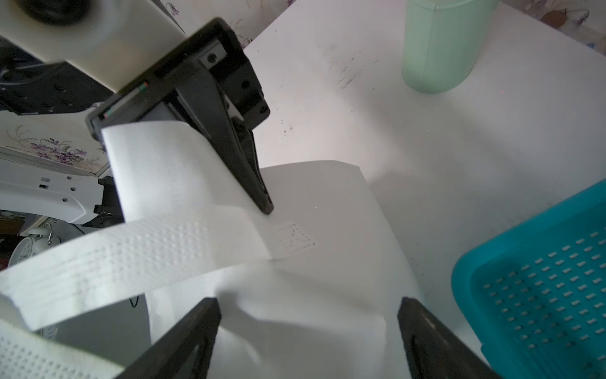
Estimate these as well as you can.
Prompt: Which way should I jog the tool to line it up with the blue basket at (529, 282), left or right?
Response: right

Prompt: What is the depth gap between the gripper fingertips and the blue basket, along the approach direction only (inches)? Number only.
Response: 4.6

